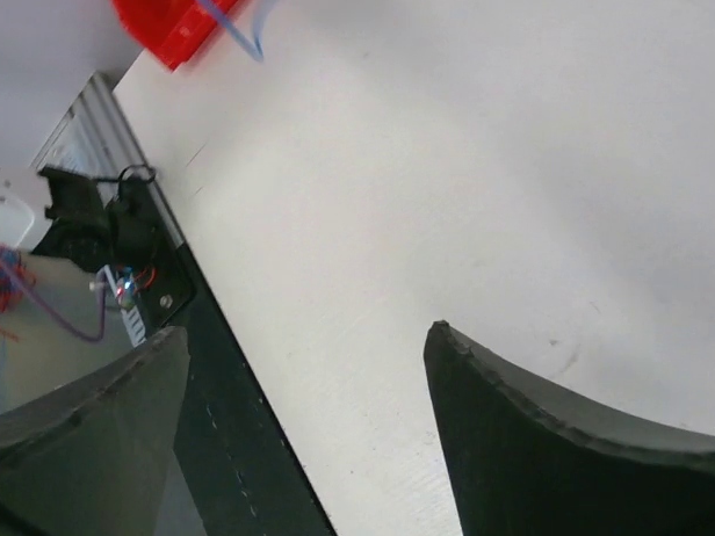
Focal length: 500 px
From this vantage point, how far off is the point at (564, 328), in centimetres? 35.8 cm.
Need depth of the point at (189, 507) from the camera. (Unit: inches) 19.3 in.
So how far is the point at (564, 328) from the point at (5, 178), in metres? 0.496 m.
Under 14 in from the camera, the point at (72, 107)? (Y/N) N.
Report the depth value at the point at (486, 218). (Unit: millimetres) 395 mm.
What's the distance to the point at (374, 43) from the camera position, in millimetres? 471 mm.
